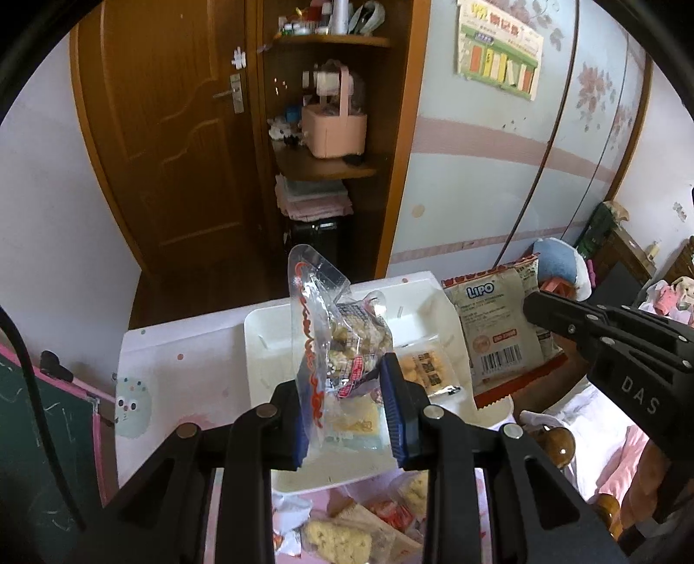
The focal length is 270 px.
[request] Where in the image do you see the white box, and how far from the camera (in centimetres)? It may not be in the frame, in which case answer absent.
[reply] <270, 347>, 40.7cm
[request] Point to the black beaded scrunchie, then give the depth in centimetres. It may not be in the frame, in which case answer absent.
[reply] absent
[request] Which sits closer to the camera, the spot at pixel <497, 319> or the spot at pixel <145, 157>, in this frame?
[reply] The spot at pixel <497, 319>.
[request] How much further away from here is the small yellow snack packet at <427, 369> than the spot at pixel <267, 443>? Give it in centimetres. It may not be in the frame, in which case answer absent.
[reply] 28.6cm.
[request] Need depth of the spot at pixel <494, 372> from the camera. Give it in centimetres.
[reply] 13.6cm.
